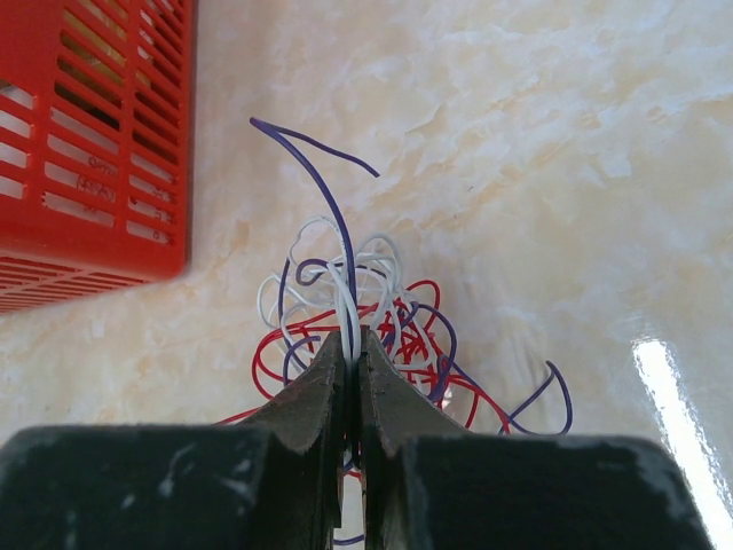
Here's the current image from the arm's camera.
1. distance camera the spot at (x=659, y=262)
20.4 cm
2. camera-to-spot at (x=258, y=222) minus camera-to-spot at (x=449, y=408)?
6.8 cm
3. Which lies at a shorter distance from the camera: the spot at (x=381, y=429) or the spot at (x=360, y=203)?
The spot at (x=381, y=429)
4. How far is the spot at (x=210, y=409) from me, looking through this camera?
27.6 cm
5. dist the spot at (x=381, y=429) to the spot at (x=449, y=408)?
16.3 cm
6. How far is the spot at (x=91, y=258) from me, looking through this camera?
23.0 cm
